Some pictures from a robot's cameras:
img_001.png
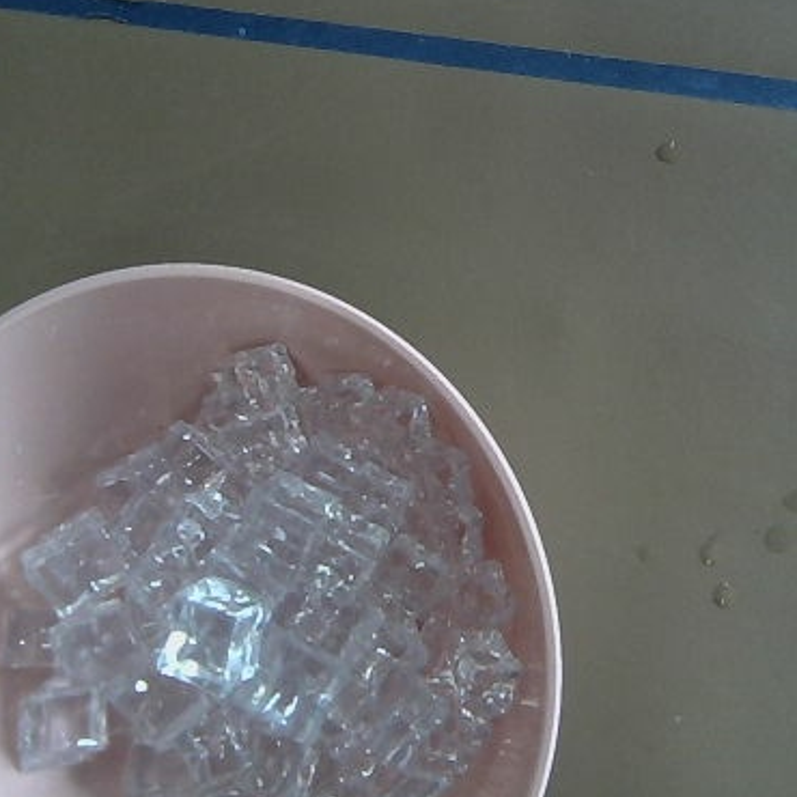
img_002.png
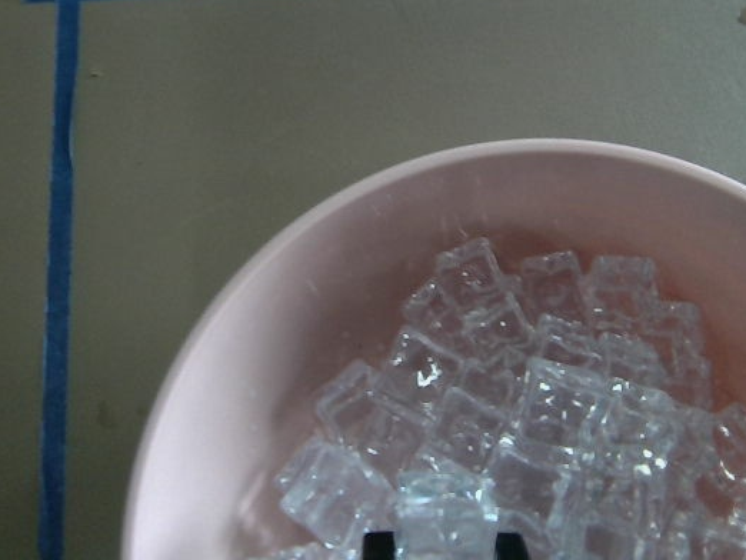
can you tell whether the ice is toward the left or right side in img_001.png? Left.
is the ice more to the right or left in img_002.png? Right.
